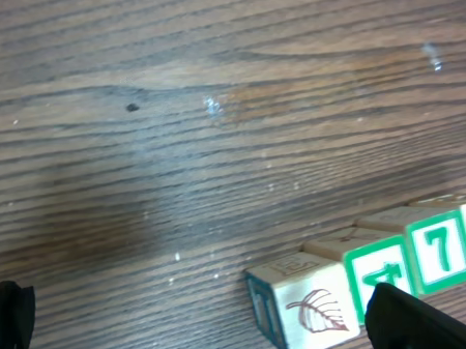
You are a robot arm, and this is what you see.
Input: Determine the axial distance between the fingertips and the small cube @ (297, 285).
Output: 2.5 cm
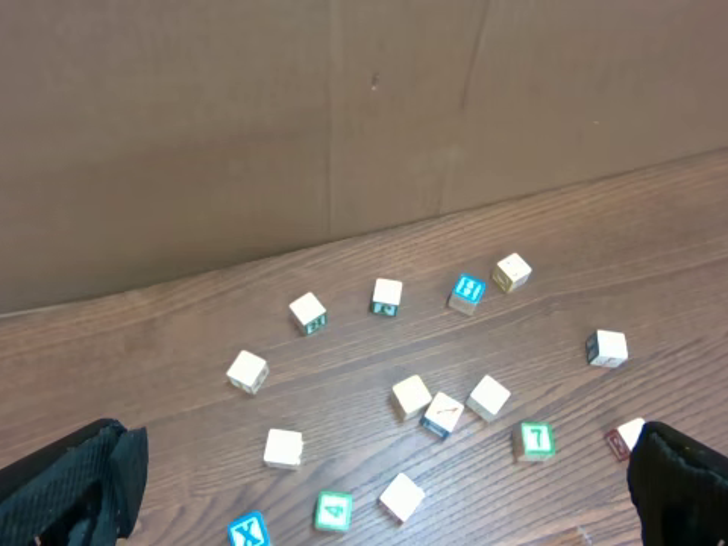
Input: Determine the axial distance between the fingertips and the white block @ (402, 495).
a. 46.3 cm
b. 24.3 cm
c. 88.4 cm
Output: b. 24.3 cm
